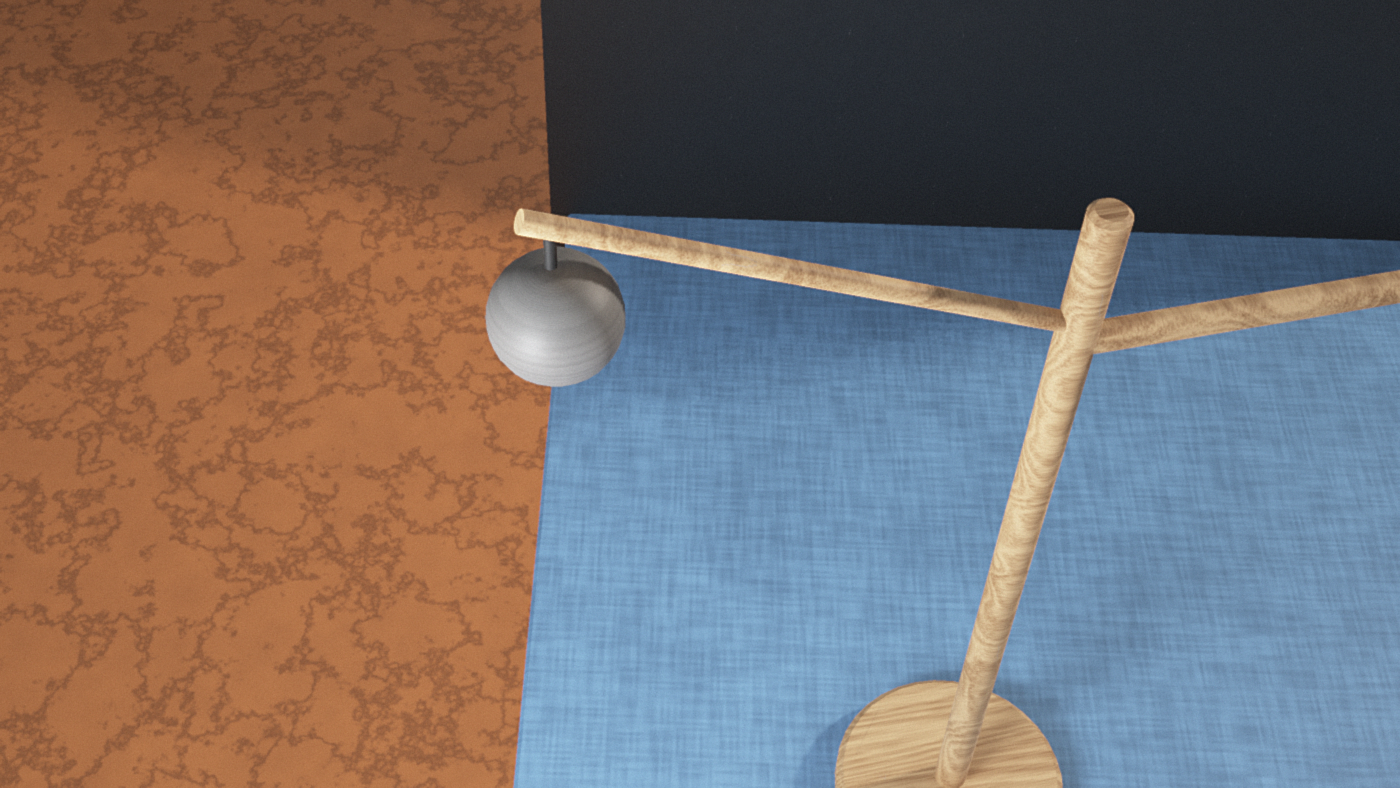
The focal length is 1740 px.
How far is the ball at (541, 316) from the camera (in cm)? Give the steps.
True size ≈ 3.8 cm
Opposite edges: (486, 316), (624, 316)
Size in the image = 624 − 486 = 138 px
Depth = focal length × true size ÷ size in the image = 1740 × 3.8 ÷ 138 = 47.9 cm
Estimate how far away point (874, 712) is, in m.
0.797
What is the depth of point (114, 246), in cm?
220.2
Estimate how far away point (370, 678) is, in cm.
180.4
